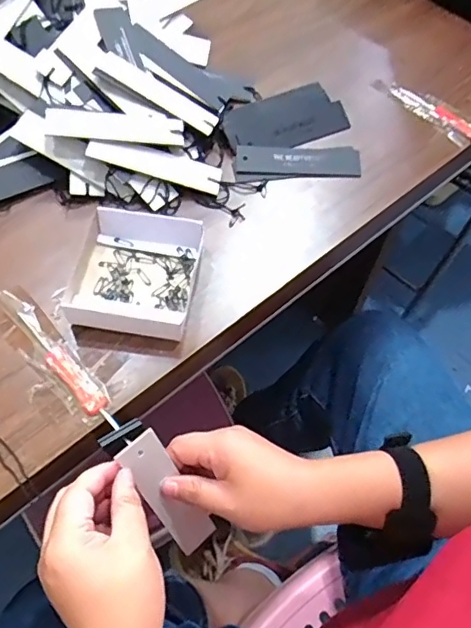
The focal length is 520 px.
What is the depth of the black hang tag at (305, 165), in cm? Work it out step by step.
Edge pixels: (233, 163), (360, 163)
Physical span ≈ 12.9 cm
Span in the image = 360 − 233 = 127 px
Distance from the camera = focal length × physical span / span in the image = 520 × 12.9 / 127 = 52.8 cm
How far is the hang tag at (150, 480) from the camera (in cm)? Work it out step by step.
Edge pixels: (131, 442), (204, 541)
Physical span ≈ 9.5 cm
Span in the image = √((204 − 131)² + (541 − 442)²) = 123 px
Distance from the camera = focal length × physical span / span in the image = 520 × 9.5 / 123 = 40.2 cm
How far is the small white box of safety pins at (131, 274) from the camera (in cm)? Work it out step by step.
Edge pixels: (76, 266), (195, 286)
Physical span ≈ 10.3 cm
Span in the image = √((195 − 76)² + (286 − 266)²) = 121 px
Distance from the camera = focal length × physical span / span in the image = 520 × 10.3 / 121 = 44.3 cm
